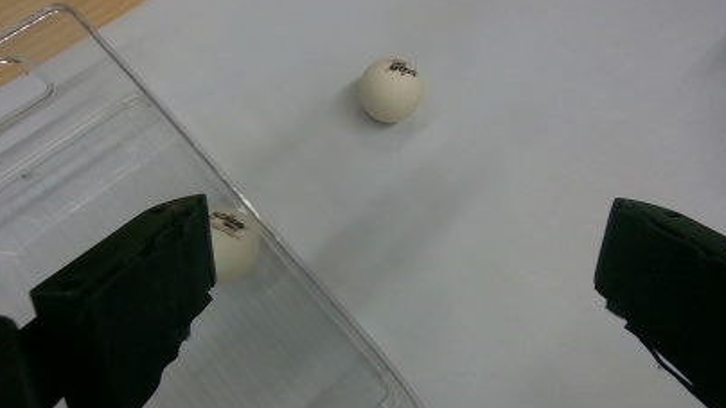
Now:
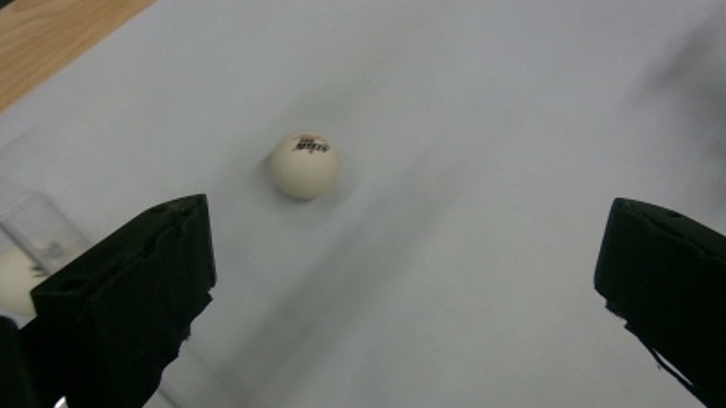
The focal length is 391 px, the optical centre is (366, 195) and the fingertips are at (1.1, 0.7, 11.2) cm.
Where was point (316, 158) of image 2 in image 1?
[405, 82]
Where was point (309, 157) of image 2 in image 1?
[400, 79]
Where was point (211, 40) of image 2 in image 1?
out of view
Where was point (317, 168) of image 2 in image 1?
[403, 92]
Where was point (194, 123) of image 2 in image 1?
[287, 45]
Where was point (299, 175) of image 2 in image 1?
[386, 96]
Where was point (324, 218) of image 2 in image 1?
[400, 146]
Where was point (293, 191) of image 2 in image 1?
[377, 113]
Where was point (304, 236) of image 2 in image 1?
[381, 159]
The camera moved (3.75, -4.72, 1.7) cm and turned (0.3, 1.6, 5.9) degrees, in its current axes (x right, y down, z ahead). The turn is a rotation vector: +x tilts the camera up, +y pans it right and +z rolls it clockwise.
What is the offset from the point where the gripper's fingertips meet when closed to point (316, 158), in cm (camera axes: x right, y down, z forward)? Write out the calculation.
Same point in image 1: (405, 82)
Lens distortion: small
Corrected for the turn = (405, 82) rotated by (-0.3, -1.6, -5.9) degrees = (382, 82)
Shift in y = 82 - 158 = -76 px
Pixels from centre = 82 - 195 = -113 px
Depth = (focal length × move down - pixels from centre × move ahead) / shift = (391 × (-4.72) - (-113) × 1.7) / (-76) = (-1845.52 - (-192.1)) / (-76) = -1653.42 / (-76) = 21.8 cm
Right of the camera = (x - centre x) × depth / focal length = (316 - 366) × 21.8 / 391 = -2.8 cm
Down from the camera = (y - centre y) × depth / focal length = (158 - 195) × 21.8 / 391 = -2.1 cm
From the fingertips = (right, down, depth) - fingertips = (-2.8, -2.1, 21.8) - (1.1, 0.7, 11.2) = (-3.9, -2.8, 10.6) cm
Would the fingertips close on that exact spot? no
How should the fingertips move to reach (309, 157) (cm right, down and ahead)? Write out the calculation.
Same point in image 1: (400, 79)
Lens distortion: small
Corrected for the turn = (400, 79) rotated by (-0.3, -1.6, -5.9) degrees = (377, 79)
Shift in y = 79 - 157 = -78 px
Pixels from centre = 79 - 195 = -116 px
Depth = (focal length × move down - pixels from centre × move ahead) / shift = (391 × (-4.72) - (-116) × 1.7) / (-78) = (-1845.52 - (-197.2)) / (-78) = -1648.32 / (-78) = 21.1 cm
Right of the camera = (x - centre x) × depth / focal length = (309 - 366) × 21.1 / 391 = -3.1 cm
Down from the camera = (y - centre y) × depth / focal length = (157 - 195) × 21.1 / 391 = -2.1 cm
From the fingertips = (right, down, depth) - fingertips = (-3.1, -2.1, 21.1) - (1.1, 0.7, 11.2) = (-4.2, -2.8, 9.9) cm
Would the fingertips close on that exact spot? no
